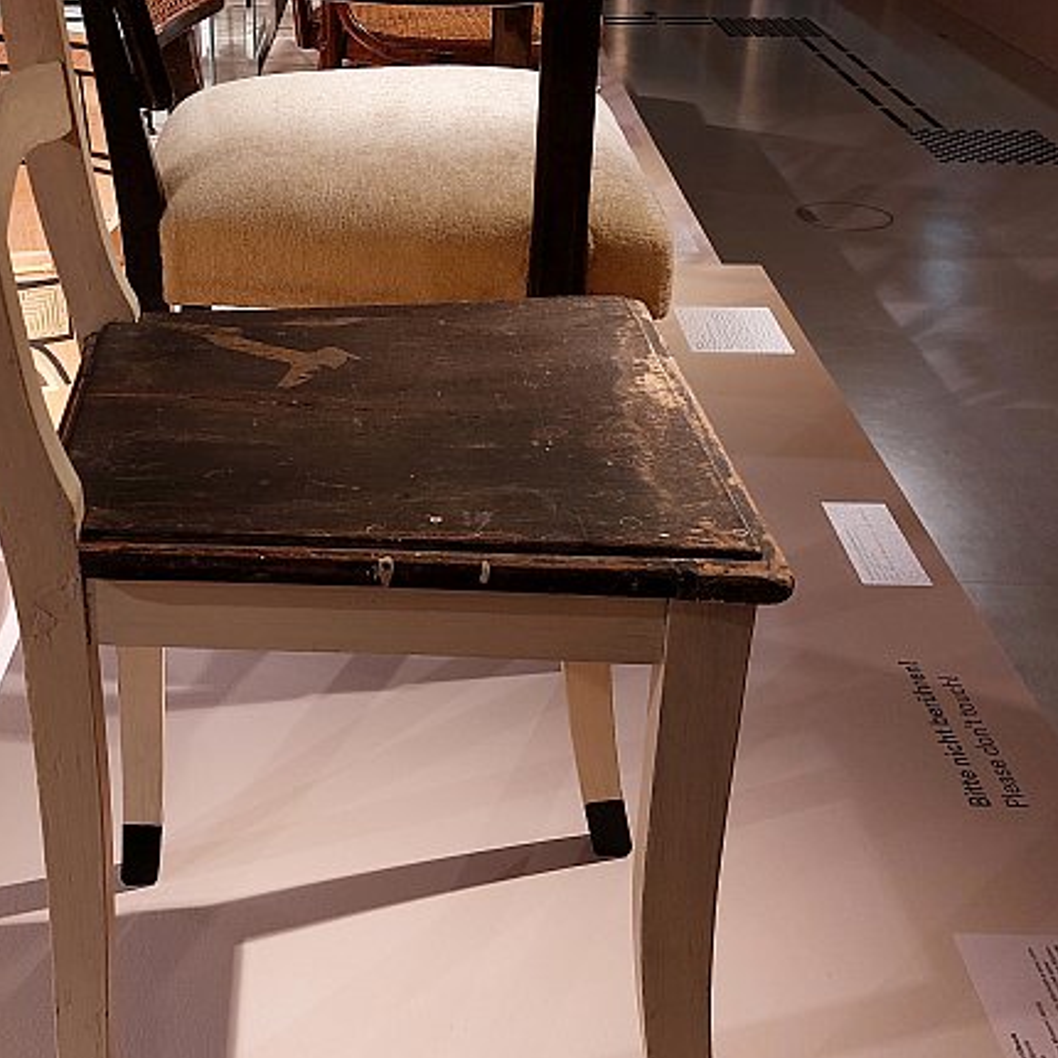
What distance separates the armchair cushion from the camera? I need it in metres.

2.06

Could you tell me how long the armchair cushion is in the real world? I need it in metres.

0.48

